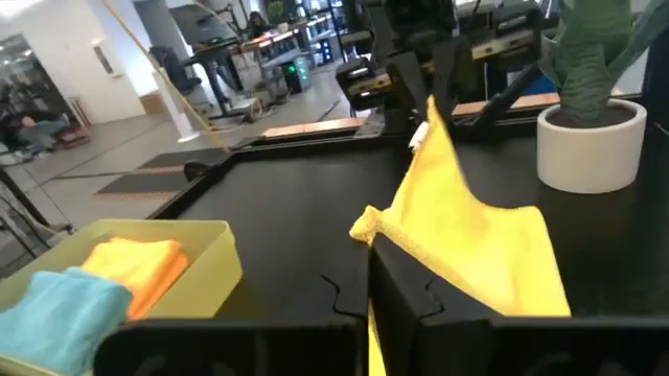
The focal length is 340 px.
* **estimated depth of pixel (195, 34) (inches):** 154.8
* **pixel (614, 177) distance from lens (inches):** 14.1
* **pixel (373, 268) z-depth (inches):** 3.4
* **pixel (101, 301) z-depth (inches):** 13.1
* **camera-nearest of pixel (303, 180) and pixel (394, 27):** pixel (394, 27)
